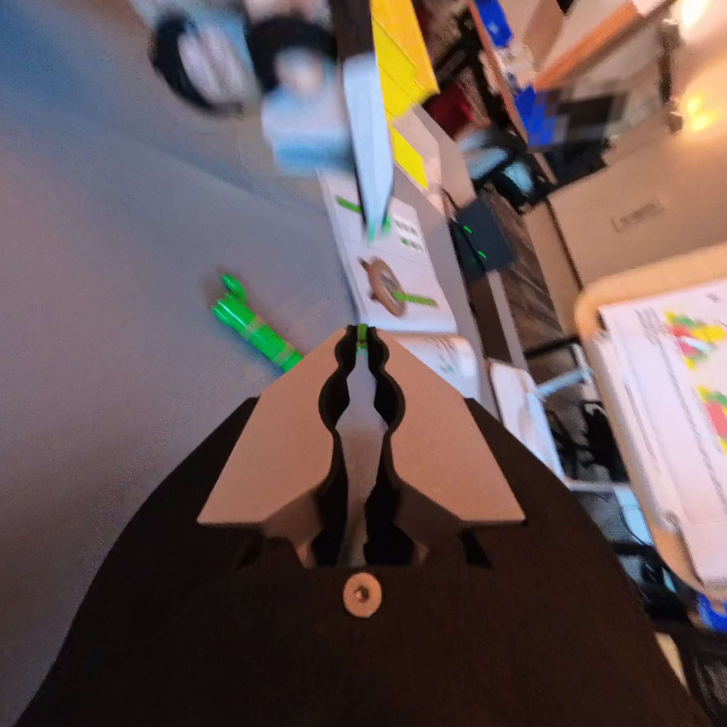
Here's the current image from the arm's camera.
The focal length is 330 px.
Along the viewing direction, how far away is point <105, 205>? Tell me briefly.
18.4 centimetres, roughly.
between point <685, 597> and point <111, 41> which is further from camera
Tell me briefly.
Point <685, 597>, by depth.
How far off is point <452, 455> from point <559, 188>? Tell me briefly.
320.8 centimetres or so.
